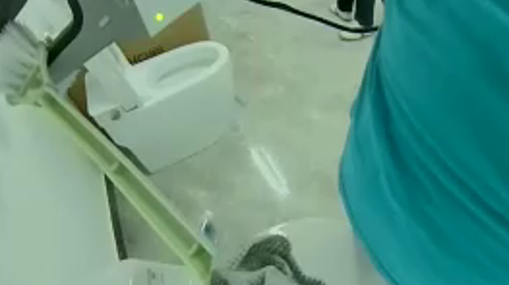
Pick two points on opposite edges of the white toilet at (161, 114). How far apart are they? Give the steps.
Physical size ≈ 56.2 cm
Edge pixels: (158, 56), (165, 166)
Size in pixels = √((165 - 158)² + (166 - 56)²) = 110 px
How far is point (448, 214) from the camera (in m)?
0.227
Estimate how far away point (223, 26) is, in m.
2.147
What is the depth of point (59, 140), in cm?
108.7
